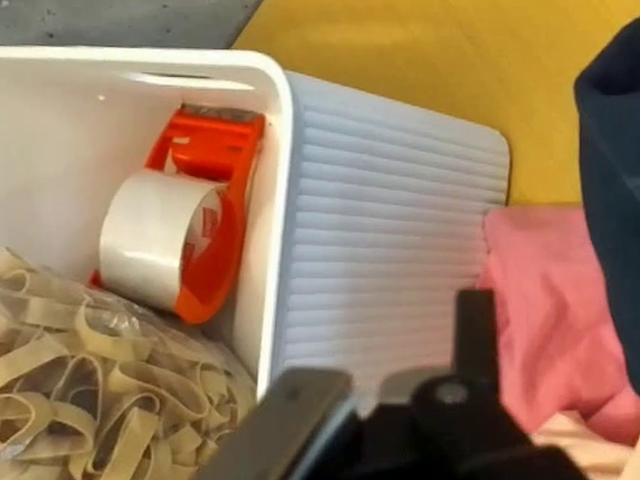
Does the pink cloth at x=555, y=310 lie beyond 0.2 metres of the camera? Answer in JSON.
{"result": true}
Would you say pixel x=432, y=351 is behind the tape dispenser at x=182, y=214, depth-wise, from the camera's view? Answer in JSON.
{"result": false}
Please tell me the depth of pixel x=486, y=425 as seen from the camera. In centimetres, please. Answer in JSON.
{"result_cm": 11.3}
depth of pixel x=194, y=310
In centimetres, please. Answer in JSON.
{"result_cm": 53.6}
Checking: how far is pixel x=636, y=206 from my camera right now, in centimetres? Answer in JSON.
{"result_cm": 26.2}
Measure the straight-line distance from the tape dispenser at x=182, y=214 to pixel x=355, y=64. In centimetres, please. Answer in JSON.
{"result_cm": 13.6}
